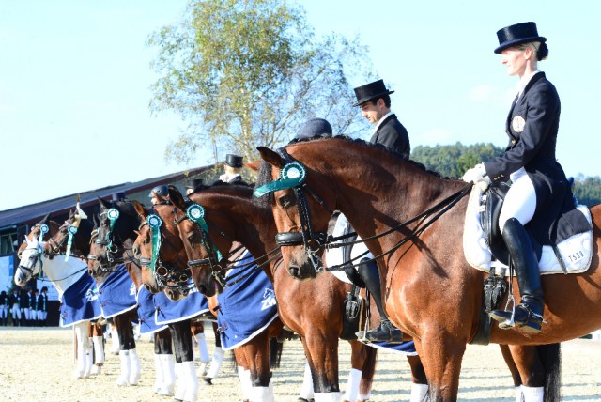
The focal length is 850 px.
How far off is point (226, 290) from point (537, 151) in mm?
4913

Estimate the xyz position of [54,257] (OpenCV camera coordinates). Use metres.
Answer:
(-4.68, 1.08, 16.22)

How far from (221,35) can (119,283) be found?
1723 cm

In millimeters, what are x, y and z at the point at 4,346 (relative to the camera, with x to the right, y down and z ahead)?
(-8363, 4095, 24031)

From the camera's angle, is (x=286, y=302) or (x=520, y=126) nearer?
(x=520, y=126)

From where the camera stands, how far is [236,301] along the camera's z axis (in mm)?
9898

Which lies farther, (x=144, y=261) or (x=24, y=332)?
(x=24, y=332)

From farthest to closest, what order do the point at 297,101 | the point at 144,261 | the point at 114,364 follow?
1. the point at 297,101
2. the point at 114,364
3. the point at 144,261

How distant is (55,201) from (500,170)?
177ft

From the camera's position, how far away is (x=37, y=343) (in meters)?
25.6

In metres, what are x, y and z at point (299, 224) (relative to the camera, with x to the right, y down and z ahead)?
(-0.01, 0.17, 6.25)

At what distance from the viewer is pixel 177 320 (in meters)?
11.8

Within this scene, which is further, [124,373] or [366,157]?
[124,373]

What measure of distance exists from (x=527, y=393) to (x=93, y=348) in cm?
1204

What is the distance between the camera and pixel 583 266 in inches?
236

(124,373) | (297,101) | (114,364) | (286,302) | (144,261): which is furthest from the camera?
(297,101)

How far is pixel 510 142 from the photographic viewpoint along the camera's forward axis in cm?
643

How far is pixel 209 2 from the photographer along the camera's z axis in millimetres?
30344

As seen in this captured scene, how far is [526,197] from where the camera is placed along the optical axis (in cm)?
607

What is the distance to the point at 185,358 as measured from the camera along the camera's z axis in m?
11.9

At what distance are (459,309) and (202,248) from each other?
3998 millimetres

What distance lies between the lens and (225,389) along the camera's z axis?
13.7 metres

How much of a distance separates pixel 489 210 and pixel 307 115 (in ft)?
77.3
